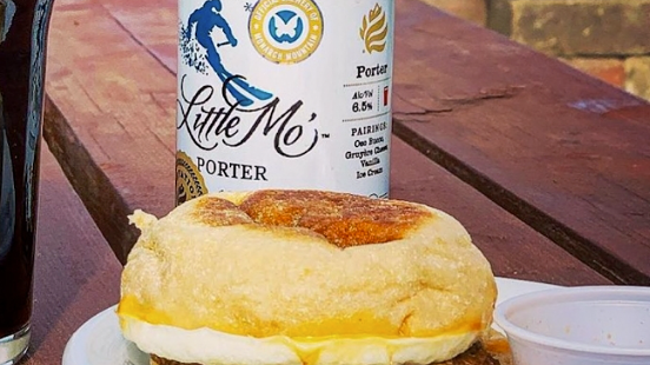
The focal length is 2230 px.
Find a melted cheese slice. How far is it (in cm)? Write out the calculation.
Pixel: (292, 350)
Endpoints: (123, 332), (472, 343)
Size in the image = √((472 − 123)² + (343 − 332)²) = 349 px
Physical size ≈ 8.8 cm
Distance = focal length × physical size / size in the image = 2230 × 8.8 / 349 = 56.2 cm
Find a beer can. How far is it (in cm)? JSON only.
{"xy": [284, 47], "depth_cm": 65.9}
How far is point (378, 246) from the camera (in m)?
0.58
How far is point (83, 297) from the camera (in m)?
0.68
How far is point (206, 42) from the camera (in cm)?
67.1
